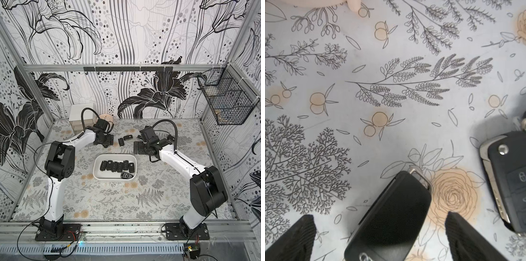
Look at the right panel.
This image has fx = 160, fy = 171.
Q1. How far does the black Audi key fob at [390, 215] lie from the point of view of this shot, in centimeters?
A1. 9.8cm

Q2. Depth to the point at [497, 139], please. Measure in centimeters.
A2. 12.0cm

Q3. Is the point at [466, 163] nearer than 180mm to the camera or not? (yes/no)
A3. yes

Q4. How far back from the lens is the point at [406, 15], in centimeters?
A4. 12.4cm

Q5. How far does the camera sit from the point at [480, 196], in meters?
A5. 0.131m

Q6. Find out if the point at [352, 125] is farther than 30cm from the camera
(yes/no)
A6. no

